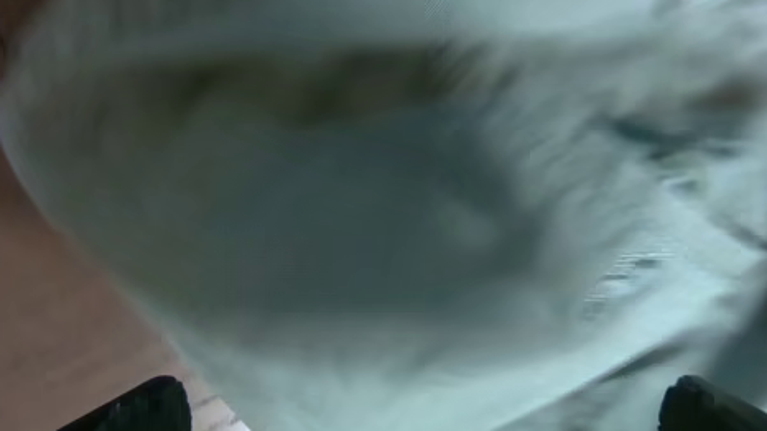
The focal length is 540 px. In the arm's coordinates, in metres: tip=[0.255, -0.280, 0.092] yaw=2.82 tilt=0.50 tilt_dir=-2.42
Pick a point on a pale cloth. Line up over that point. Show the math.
Pale cloth: at (469, 196)
Where the gripper would land: (351, 303)
Error right in the image ≈ 0.040 m
Error up in the image ≈ 0.039 m
Image right, in the arm's axes = (cos(yaw), sin(yaw)) = (cos(2.82), sin(2.82)) = (-0.949, 0.316)
Image up, in the arm's axes = (-sin(yaw), cos(yaw)) = (-0.316, -0.949)
Move = error right × image right + error up × image up = 0.040 × (-0.949, 0.316) + 0.039 × (-0.316, -0.949) = (-0.050, -0.024) m
Goal = tip + move = (0.255, -0.280) + (-0.050, -0.024) = (0.205, -0.304) m
Length of the move = √((-0.050)² + (-0.024)²) = 0.055 m
Lined up before moving (within 0.02 m)? 0.055 ≥ 0.02, so no
